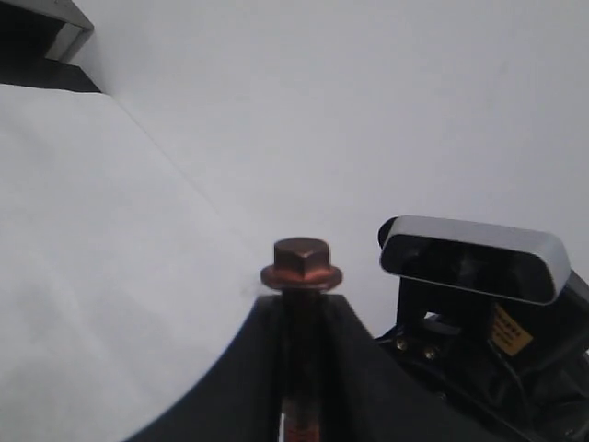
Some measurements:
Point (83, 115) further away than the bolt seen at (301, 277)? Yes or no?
yes
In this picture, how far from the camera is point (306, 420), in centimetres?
About 10.8 centimetres.
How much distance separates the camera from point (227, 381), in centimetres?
7.7 centimetres.
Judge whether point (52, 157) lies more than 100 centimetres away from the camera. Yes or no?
no
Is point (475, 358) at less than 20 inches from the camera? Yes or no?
yes
